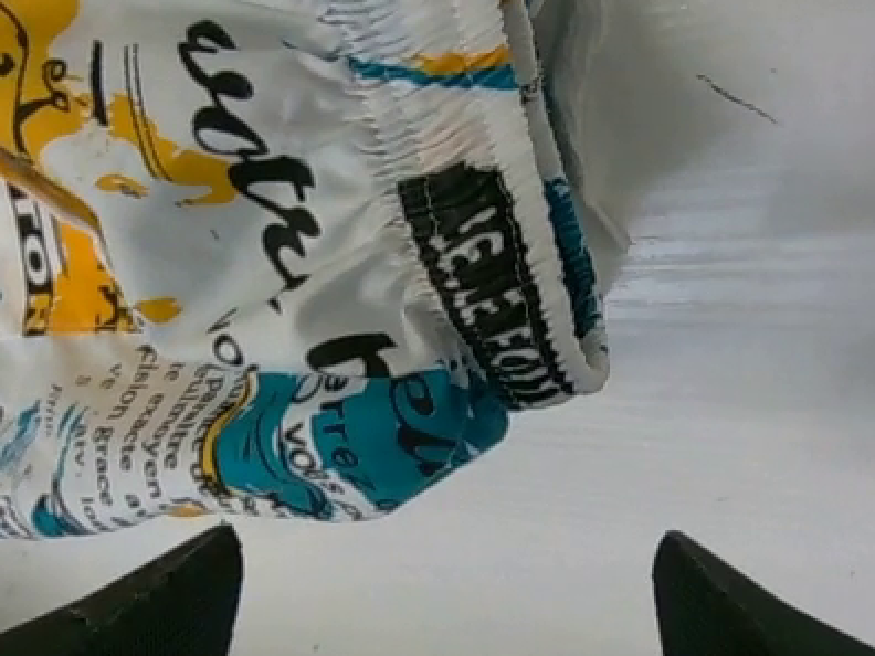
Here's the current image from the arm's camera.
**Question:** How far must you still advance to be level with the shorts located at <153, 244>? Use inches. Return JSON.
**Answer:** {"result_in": 1.6}

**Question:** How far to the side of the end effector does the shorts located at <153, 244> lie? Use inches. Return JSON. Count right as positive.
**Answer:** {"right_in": -2.0}

